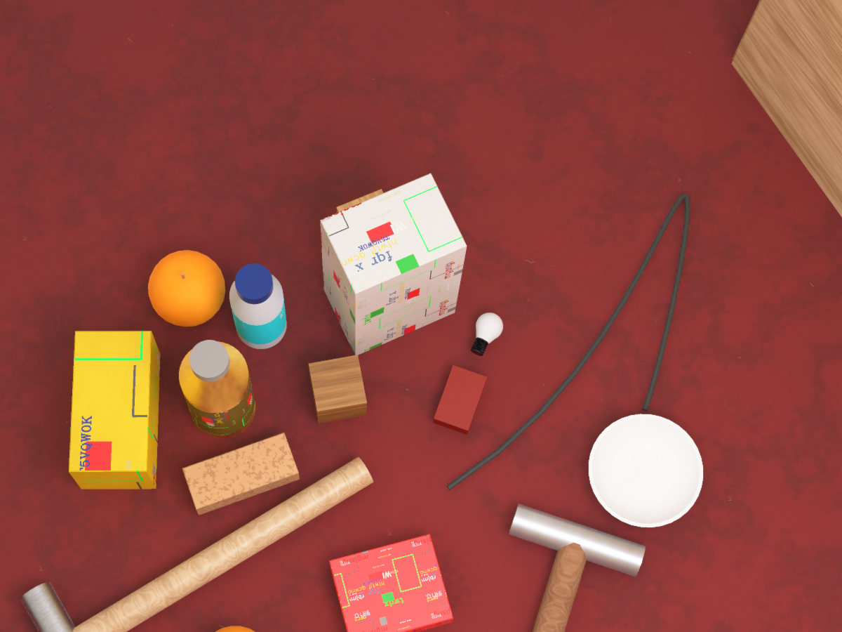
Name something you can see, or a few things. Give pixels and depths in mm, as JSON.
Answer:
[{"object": "box", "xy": [392, 263], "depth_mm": 1385}, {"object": "block", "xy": [459, 399], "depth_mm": 1524}]

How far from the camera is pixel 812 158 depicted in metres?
1.590

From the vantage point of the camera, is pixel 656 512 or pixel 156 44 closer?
pixel 656 512

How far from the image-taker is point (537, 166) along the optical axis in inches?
63.16

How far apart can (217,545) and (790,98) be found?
2.039 ft

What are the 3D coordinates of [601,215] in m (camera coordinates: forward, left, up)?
(1.593, -0.159, 0.089)

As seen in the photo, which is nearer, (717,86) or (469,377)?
(469,377)

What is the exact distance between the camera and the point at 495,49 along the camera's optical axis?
1636mm

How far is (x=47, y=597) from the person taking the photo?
145.6 cm

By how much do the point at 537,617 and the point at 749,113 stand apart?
49.7 centimetres

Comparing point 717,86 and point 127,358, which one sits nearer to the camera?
point 127,358

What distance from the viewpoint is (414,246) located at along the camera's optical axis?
1390mm

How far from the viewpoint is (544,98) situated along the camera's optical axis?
1623mm

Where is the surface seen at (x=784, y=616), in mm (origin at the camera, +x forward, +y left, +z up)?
(1497, -301, -248)

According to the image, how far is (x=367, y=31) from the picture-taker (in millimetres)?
1637

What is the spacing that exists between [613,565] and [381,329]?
273 mm

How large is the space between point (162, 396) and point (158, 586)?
166 mm

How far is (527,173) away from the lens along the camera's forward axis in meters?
1.602
